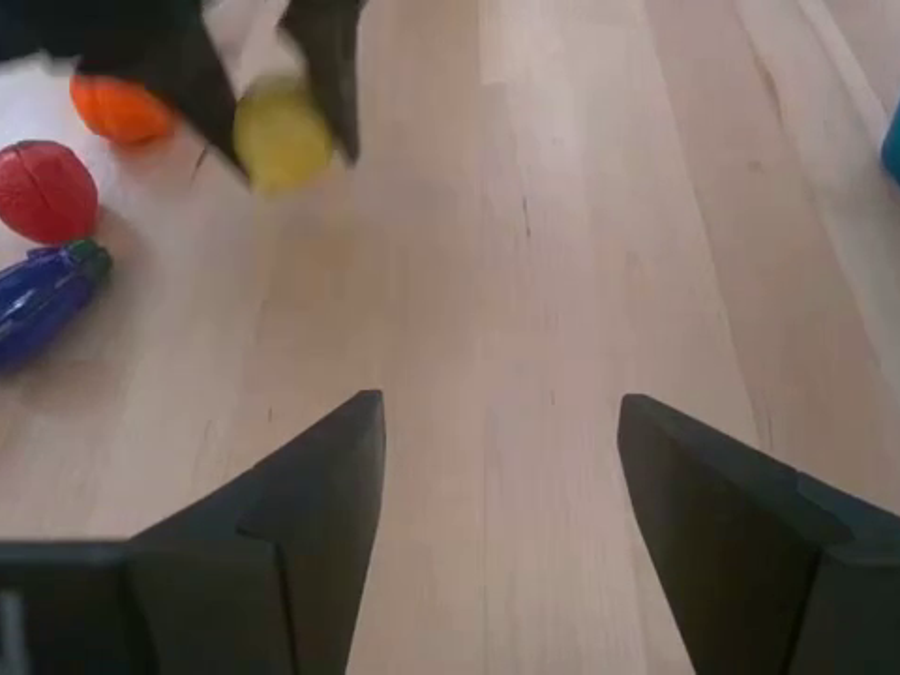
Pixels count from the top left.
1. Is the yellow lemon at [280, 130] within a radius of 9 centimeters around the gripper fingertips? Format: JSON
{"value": false}
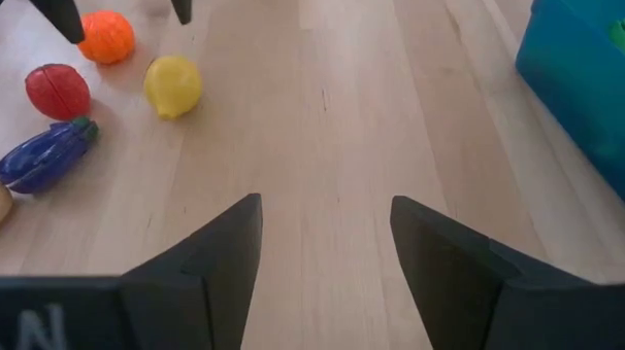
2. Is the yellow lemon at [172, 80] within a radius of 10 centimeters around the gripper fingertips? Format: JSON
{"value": false}
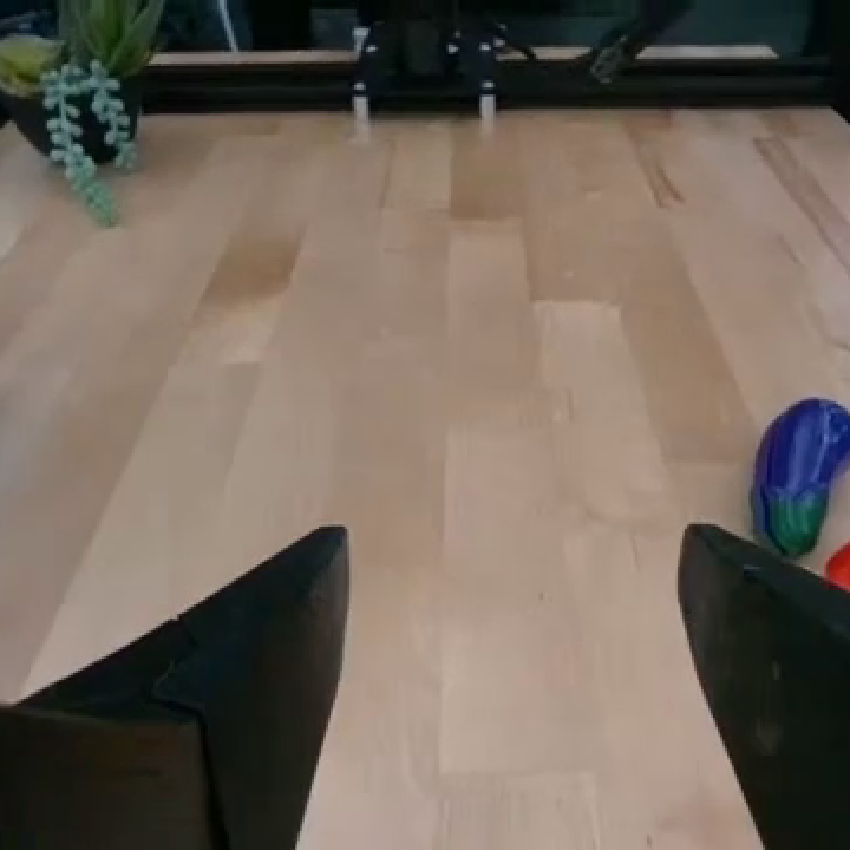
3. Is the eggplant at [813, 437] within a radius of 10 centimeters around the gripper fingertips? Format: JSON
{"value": false}
